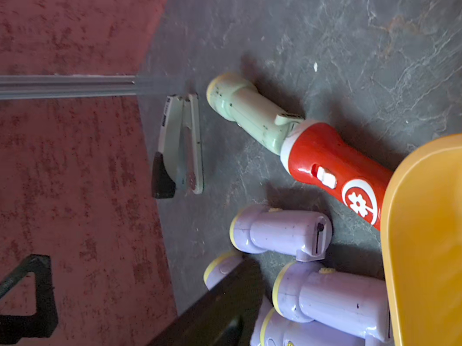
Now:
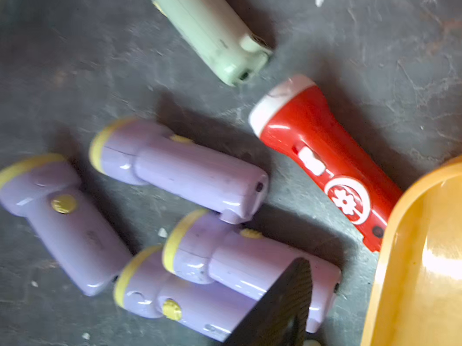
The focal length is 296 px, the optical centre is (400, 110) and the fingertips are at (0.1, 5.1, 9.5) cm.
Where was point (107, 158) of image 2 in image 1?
[236, 237]
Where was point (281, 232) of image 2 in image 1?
[351, 265]
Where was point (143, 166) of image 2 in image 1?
[254, 235]
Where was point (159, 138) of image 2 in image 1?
[261, 213]
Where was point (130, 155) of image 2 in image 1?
[245, 230]
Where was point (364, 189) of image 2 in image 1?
[367, 185]
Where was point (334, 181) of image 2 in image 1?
[345, 187]
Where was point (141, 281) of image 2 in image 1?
[271, 328]
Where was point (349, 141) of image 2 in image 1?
[354, 155]
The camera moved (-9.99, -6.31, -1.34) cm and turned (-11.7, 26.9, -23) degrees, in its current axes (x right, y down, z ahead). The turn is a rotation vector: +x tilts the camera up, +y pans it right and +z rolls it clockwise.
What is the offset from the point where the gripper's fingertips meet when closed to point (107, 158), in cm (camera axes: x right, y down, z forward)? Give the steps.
In image 1: (236, 237)
Lens distortion: small
With the camera's turn undone = (236, 237) rotated by (11.7, -26.9, 23) degrees = (-68, 76)
Disparity in x = -68 − 107 = -175 px
Pixels from centre = -68 − 400 = -468 px
Depth = (focal length × move right − pixels from centre × move ahead) ÷ disparity = (296 × (-9.99) − (-468) × (-1.34)) ÷ (-175) = (-2957.04 − 627.12) ÷ (-175) = -3584.16 ÷ (-175) = 20.5 cm
Right of the camera ≈ -20.4 cm
Down from the camera ≈ 3.1 cm
Offset = (right, down, depth) − fingertips = (-20.4, 3.1, 20.5) − (0.1, 5.1, 9.5) = (-20.5, -2.0, 11.0) cm
Would closing now pinch that exact spot? no
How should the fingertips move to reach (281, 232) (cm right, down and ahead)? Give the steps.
In image 1: (351, 265)
Lens distortion: small
With the camera's turn undone = (351, 265) rotated by (11.7, -26.9, 23) degrees = (137, 158)
Disparity in x = 137 − 281 = -144 px
Pixels from centre = 137 − 400 = -263 px
Depth = (focal length × move right − pixels from centre × move ahead) ÷ disparity = (296 × (-9.99) − (-263) × (-1.34)) ÷ (-144) = (-2957.04 − 352.42) ÷ (-144) = -3309.46 ÷ (-144) = 23.0 cm
Right of the camera ≈ -9.3 cm
Down from the camera ≈ 8.9 cm
Offset = (right, down, depth) − fingertips = (-9.3, 8.9, 23.0) − (0.1, 5.1, 9.5) = (-9.4, 3.8, 13.5) cm
Would closing now pinch that exact spot? no
